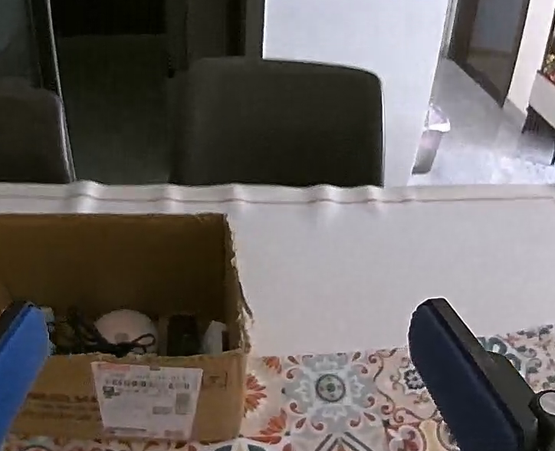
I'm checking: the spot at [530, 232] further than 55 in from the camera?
No.
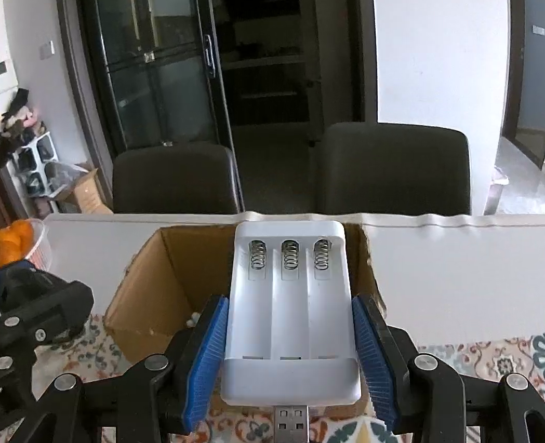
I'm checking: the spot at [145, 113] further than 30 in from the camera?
Yes.
